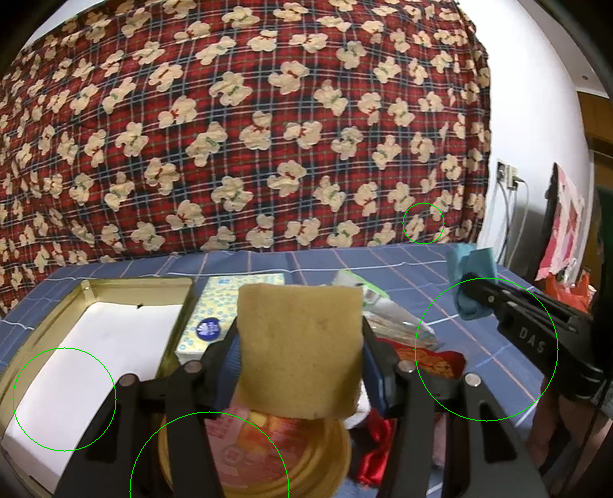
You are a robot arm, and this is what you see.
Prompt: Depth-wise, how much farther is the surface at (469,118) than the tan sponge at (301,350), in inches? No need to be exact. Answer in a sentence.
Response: Measured from the camera, the surface at (469,118) sits behind the tan sponge at (301,350) by 14 inches.

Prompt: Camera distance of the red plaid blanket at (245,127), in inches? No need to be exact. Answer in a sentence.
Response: The z-distance from the camera to the red plaid blanket at (245,127) is 15 inches.

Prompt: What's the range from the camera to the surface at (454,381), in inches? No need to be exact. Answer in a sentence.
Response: The surface at (454,381) lies at roughly 3 inches from the camera.

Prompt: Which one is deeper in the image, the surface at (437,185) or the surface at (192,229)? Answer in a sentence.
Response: Between the surface at (192,229) and the surface at (437,185), the one lying at greater depth is the surface at (437,185).

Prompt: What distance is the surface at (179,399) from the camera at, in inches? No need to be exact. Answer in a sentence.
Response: Looking through the camera, the surface at (179,399) is about 2 inches away.

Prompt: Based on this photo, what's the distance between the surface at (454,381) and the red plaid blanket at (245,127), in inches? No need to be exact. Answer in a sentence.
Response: The straight-line distance between the surface at (454,381) and the red plaid blanket at (245,127) is 18 inches.

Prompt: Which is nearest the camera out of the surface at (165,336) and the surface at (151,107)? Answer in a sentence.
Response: Comparing the surface at (165,336) and the surface at (151,107), the smaller distance from the camera belongs to the surface at (165,336).

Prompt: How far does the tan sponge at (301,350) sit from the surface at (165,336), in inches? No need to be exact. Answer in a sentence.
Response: Measured point to point, the surface at (165,336) and the tan sponge at (301,350) are 8 inches apart.

